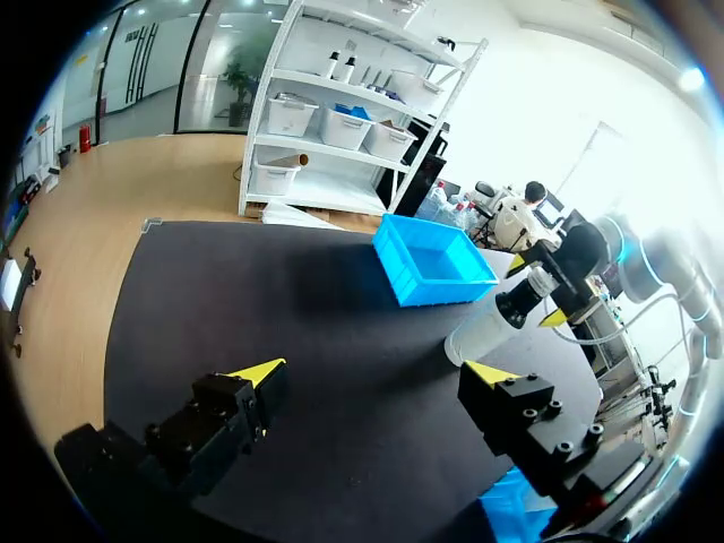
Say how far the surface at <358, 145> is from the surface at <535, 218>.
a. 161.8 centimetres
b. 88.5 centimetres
a
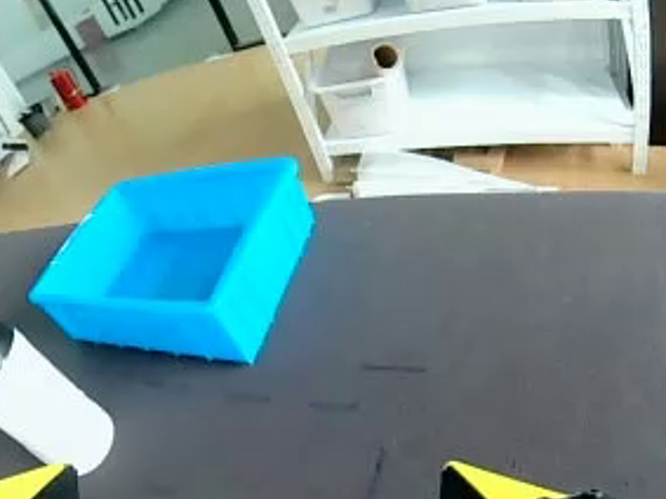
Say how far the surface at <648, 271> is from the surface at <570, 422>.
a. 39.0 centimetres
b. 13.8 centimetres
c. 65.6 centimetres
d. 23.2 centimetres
b
